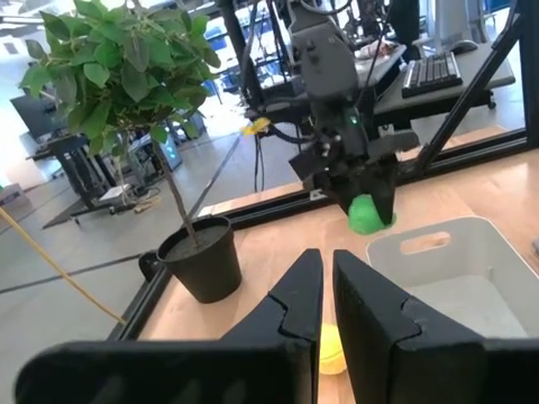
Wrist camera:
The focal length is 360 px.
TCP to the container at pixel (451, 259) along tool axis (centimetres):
29.2
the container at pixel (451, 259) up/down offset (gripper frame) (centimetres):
down: 15.5
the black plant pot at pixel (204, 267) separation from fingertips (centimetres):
44.0
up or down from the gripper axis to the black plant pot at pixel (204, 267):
down
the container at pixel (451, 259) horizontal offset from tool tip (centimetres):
right: 17.7
